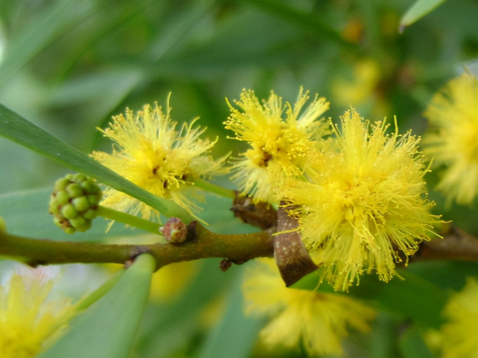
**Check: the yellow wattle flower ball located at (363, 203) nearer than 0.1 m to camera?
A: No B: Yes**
B

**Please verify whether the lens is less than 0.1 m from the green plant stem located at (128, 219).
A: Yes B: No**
A

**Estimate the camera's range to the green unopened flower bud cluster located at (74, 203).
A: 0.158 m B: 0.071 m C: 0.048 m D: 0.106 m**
C

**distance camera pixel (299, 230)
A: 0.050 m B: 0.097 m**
A

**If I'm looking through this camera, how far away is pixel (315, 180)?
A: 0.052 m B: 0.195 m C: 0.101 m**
A

